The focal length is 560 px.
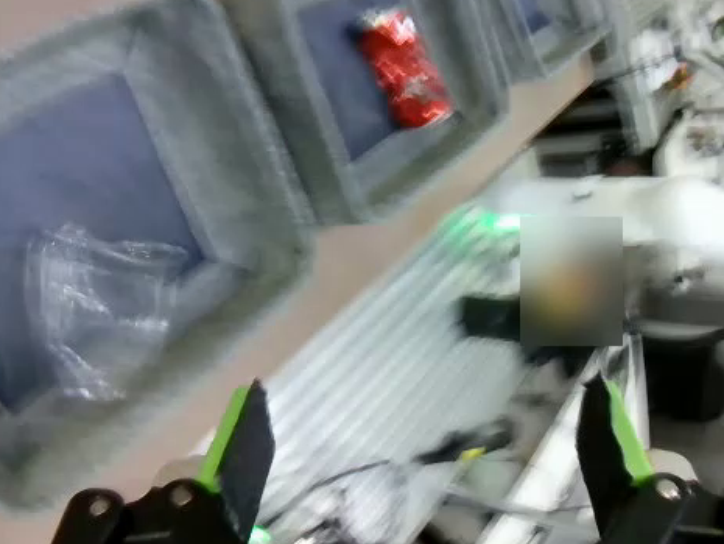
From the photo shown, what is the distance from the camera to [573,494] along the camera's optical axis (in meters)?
1.019

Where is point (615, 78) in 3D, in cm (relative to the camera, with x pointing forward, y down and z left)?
(176.4, -67.4, -88.7)

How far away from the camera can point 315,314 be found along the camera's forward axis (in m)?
0.523

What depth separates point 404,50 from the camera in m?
0.522

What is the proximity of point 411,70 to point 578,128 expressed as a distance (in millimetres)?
1800

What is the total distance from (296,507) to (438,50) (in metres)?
0.589

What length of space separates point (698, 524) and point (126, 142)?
15.56 inches

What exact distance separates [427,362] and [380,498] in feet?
0.738

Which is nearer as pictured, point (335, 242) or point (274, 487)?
point (335, 242)

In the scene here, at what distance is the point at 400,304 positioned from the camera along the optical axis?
825 mm

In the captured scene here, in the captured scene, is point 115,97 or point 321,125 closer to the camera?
point 115,97

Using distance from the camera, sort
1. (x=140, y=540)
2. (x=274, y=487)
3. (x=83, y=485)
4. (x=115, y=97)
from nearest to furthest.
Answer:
(x=140, y=540) < (x=83, y=485) < (x=115, y=97) < (x=274, y=487)

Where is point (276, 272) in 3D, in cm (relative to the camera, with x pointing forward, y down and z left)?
(42.0, 0.0, 6.4)

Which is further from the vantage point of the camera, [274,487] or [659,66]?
[659,66]

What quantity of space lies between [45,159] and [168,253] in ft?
0.382

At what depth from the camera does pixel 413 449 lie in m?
0.863

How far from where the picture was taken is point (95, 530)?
0.085 meters

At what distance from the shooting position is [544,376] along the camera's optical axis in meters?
1.165

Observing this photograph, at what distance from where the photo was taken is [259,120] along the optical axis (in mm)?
363

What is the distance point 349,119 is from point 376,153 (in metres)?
0.047

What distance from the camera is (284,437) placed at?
0.676 meters

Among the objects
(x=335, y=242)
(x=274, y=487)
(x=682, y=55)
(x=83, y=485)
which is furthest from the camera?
(x=682, y=55)

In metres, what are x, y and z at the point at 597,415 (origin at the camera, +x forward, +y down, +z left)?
(0.123, 0.034, -0.055)
